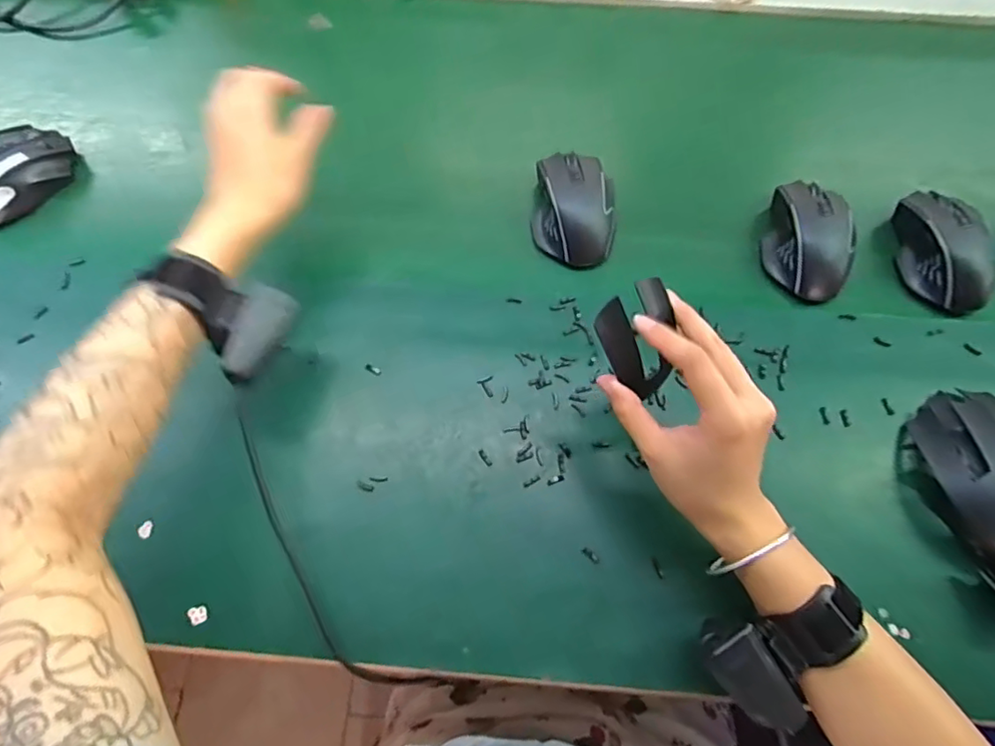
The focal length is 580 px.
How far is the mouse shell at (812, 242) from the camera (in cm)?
50.9
